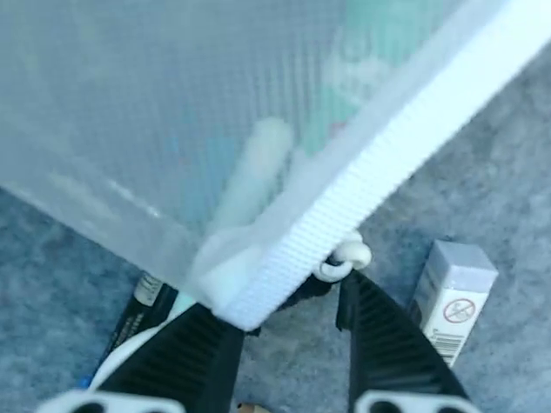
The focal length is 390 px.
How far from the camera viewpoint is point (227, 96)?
0.101 m

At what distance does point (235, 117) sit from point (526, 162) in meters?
0.087

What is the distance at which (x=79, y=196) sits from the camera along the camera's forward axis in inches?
4.32

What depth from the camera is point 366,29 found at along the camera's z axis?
96mm

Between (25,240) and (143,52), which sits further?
(25,240)

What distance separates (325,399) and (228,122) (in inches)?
4.72

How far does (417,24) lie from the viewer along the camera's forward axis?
0.312 feet

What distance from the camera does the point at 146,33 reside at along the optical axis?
93 millimetres

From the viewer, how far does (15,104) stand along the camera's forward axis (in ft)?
0.321

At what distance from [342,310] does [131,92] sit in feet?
0.266

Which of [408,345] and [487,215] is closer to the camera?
[408,345]

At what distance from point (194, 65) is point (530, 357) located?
0.168 m

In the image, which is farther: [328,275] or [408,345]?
[328,275]

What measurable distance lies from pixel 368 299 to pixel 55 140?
0.303 ft

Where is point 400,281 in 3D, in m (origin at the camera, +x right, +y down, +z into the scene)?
(0.043, 0.026, 0.134)

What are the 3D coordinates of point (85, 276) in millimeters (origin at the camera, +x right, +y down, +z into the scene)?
(-58, 22, 123)

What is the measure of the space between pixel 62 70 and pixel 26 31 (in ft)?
0.035

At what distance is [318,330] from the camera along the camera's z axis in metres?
0.142

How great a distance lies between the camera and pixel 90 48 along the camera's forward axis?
0.093 meters

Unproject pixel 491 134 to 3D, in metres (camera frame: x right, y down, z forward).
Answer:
(0.062, -0.021, 0.111)

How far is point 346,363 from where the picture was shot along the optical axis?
0.151 m
